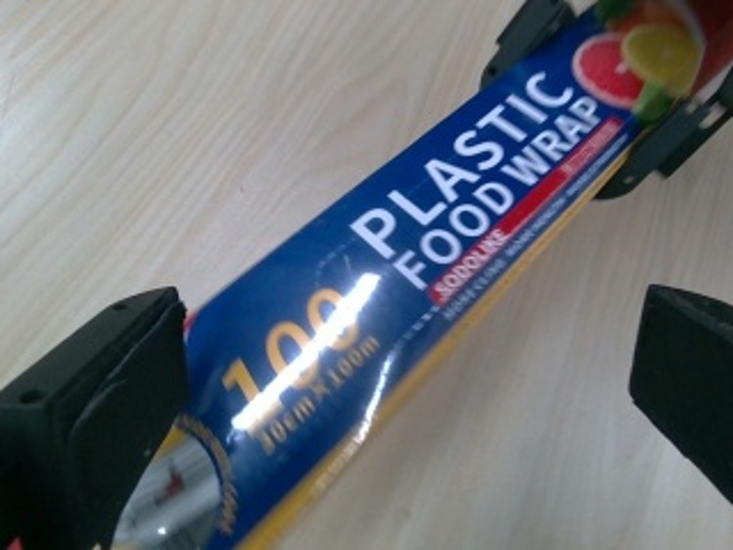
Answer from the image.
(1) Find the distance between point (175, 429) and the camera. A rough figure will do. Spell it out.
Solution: Ninety-three millimetres.
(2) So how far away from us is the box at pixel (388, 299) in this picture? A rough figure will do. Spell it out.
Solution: One hundred twenty-two millimetres.
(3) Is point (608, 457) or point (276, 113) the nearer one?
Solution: Point (608, 457).
